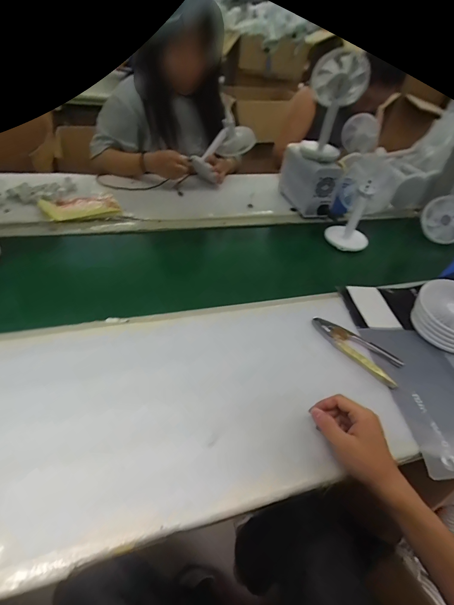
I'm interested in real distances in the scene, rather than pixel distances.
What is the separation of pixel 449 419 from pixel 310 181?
72.4 centimetres

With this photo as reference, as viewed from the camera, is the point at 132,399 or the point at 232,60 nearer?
the point at 132,399

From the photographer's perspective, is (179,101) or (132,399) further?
(179,101)

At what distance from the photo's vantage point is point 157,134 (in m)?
1.066

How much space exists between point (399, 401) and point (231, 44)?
2.654 m

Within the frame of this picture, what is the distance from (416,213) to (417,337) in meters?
0.642

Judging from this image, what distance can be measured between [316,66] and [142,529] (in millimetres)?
1048

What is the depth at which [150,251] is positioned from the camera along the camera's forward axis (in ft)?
2.837

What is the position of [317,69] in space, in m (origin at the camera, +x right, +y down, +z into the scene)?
(0.235, -0.607, 0.840)

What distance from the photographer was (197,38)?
92.4 centimetres

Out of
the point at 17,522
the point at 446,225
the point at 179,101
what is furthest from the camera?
the point at 179,101

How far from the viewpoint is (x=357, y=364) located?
1.781 feet

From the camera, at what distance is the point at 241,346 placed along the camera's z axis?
1.848ft

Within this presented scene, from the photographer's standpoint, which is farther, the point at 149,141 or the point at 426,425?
the point at 149,141

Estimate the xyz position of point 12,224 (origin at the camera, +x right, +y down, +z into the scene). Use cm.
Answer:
(-51.7, -18.8, 77.9)

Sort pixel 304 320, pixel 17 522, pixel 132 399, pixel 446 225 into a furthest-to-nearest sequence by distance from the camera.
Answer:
pixel 446 225, pixel 304 320, pixel 132 399, pixel 17 522

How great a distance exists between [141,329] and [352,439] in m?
0.351

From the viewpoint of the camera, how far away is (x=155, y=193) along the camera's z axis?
3.321 ft

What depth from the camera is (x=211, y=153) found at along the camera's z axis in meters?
1.003

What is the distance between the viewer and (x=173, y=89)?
1.027m

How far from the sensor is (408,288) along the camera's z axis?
74.4cm

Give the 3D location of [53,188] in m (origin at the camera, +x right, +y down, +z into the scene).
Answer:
(-0.490, -0.321, 0.911)

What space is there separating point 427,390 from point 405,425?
0.256 ft
